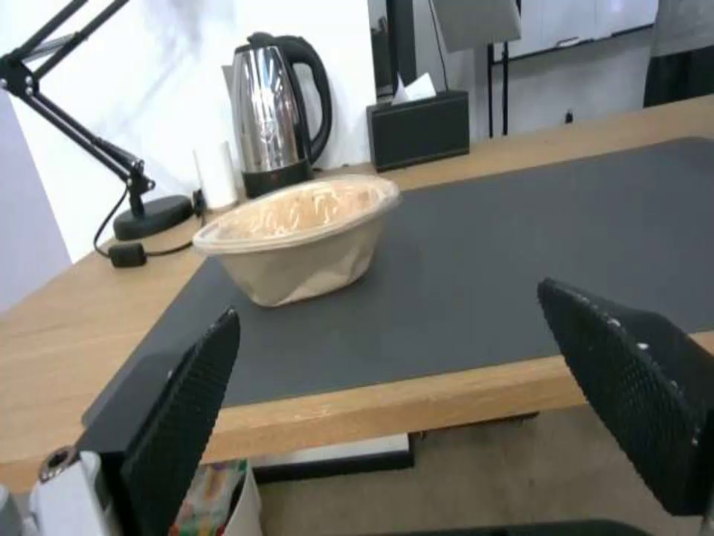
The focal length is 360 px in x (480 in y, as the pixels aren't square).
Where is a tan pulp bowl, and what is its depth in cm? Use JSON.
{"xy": [298, 243], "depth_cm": 30.1}
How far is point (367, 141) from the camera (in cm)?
84.0
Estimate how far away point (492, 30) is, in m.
1.638
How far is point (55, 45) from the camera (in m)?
0.598
